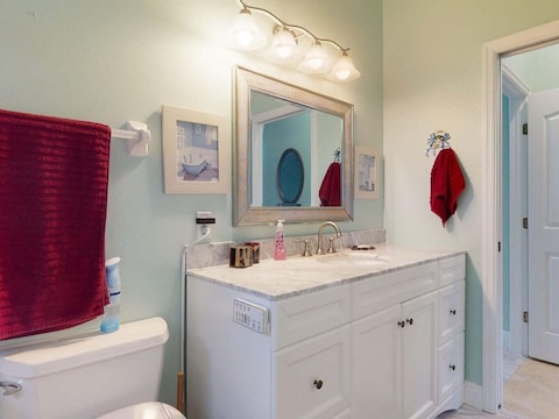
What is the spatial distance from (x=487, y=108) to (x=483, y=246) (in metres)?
0.79

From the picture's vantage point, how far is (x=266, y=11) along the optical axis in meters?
1.73

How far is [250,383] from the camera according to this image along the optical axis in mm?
1141

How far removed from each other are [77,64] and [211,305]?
1.00 m

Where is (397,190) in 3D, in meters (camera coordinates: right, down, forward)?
(0.84, -0.14, 2.38)

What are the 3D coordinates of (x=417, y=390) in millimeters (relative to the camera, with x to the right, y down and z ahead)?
(673, 880, 1638)

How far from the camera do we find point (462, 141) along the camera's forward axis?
2036mm

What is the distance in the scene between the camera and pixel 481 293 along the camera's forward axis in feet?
6.42

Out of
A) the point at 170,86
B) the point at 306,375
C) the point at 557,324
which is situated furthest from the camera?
the point at 557,324

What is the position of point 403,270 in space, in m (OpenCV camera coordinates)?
(0.58, 0.28, 1.56)

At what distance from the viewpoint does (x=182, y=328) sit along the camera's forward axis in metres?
1.48

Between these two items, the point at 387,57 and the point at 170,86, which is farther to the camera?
the point at 387,57

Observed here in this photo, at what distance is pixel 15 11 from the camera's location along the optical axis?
115 centimetres

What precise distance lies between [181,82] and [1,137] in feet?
2.24

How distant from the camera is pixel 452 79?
82.2 inches

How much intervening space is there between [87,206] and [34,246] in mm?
190

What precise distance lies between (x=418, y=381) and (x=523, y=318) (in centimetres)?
156

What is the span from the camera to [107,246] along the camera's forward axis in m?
1.31

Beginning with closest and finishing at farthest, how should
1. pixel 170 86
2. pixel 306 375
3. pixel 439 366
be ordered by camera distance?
pixel 306 375, pixel 170 86, pixel 439 366

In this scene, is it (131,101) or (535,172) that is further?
(535,172)

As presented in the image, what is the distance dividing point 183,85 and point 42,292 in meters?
0.94

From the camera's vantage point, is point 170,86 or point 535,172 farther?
point 535,172

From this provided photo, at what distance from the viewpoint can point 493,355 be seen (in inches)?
75.3
